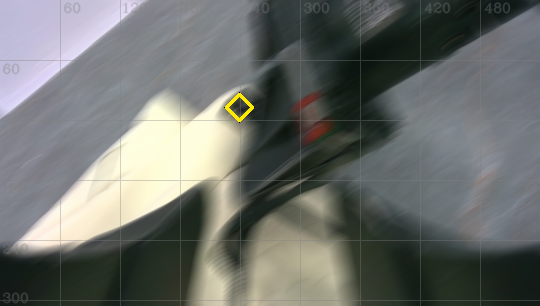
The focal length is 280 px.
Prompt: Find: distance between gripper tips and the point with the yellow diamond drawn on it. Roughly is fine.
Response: ~10 centimetres

